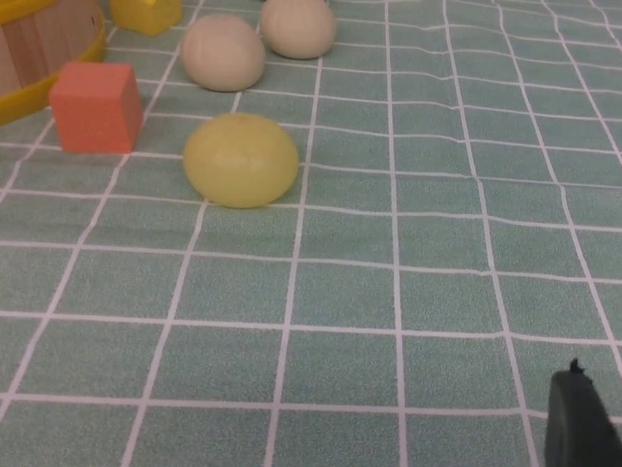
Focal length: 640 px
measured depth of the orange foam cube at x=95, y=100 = 32.6 centimetres
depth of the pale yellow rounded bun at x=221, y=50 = 39.2 centimetres
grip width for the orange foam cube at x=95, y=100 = 4.6 centimetres
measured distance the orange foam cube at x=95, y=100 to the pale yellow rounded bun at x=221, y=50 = 9.4 centimetres
